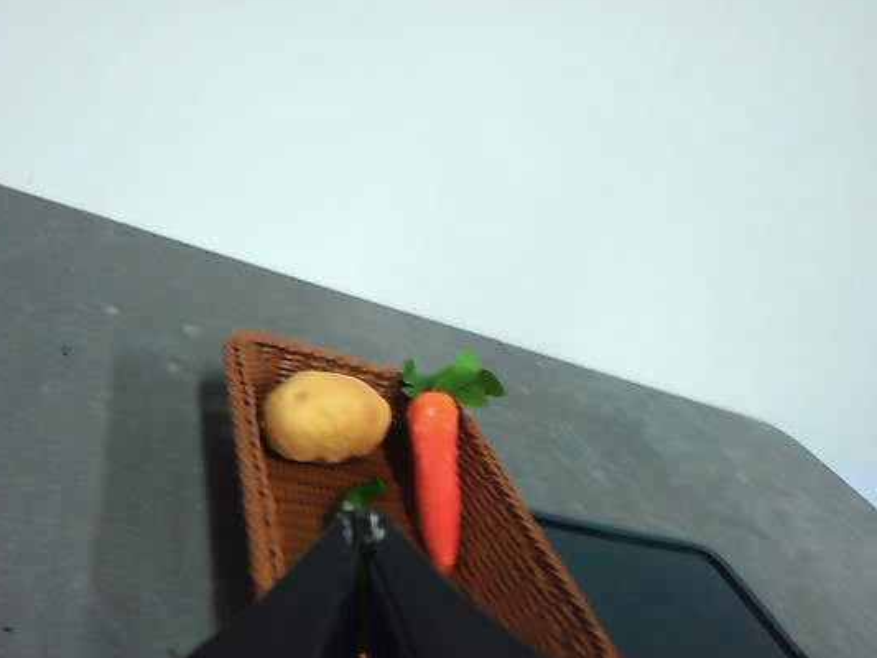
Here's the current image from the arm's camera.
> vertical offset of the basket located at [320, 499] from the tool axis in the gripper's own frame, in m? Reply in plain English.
The TCP, moving up or down in the end effector's frame to center on the basket located at [320, 499], needs to go 0.166 m down.
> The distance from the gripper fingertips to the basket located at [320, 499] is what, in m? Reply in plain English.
The distance from the fingertips to the basket located at [320, 499] is 0.357 m.
